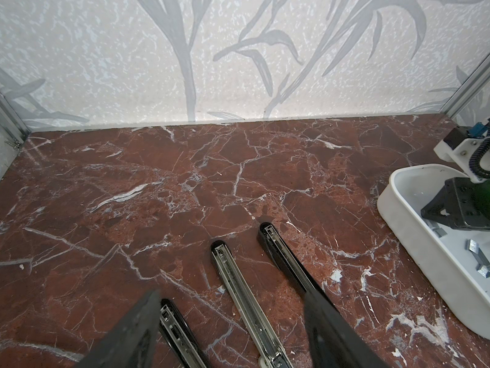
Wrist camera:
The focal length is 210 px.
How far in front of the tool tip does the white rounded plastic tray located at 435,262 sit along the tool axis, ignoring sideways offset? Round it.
0.15 metres
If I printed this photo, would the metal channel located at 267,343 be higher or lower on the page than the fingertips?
lower
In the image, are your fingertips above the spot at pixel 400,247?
no
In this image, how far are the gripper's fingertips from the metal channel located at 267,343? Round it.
0.19 metres
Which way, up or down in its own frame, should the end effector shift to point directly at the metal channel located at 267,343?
down
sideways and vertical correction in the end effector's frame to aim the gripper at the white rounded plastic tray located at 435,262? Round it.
right: 0.29 metres, down: 0.14 metres
